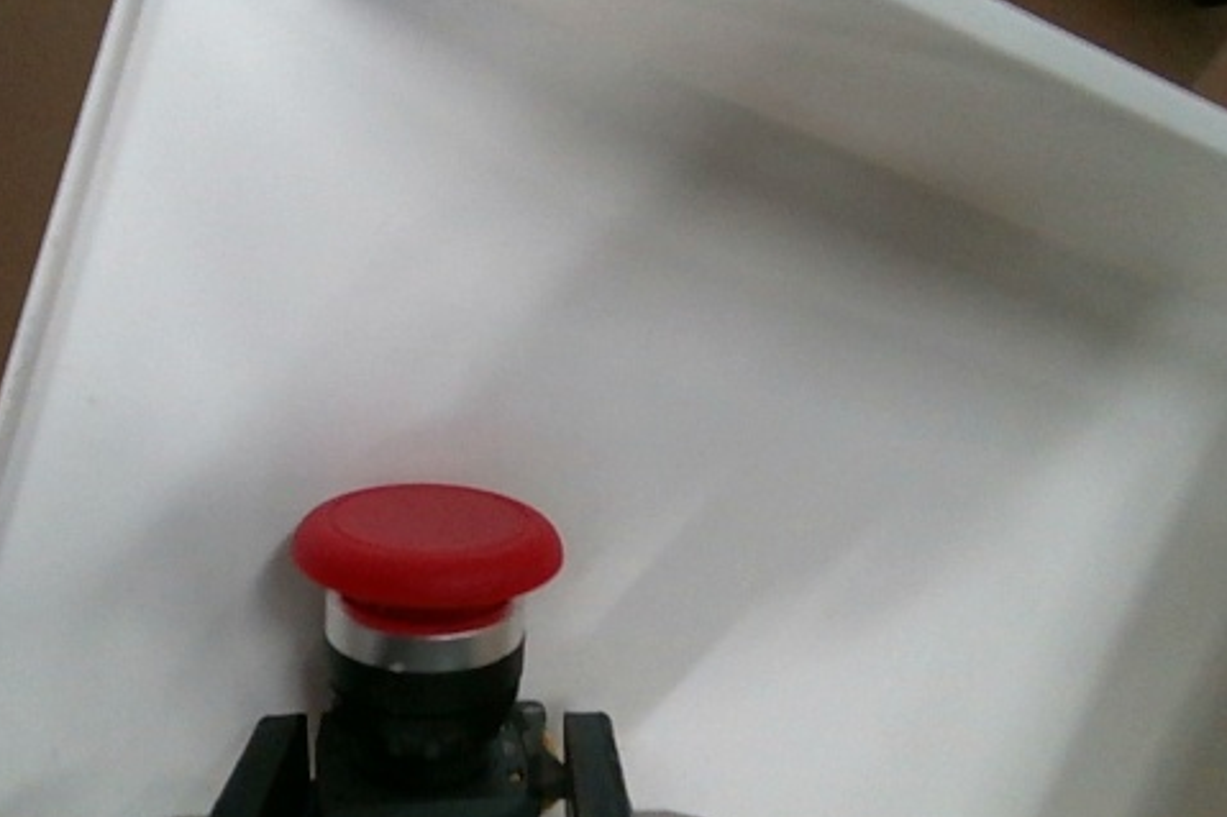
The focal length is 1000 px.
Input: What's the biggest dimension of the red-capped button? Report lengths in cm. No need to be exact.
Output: approximately 4 centimetres
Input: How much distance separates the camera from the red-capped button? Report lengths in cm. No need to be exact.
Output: approximately 14 centimetres
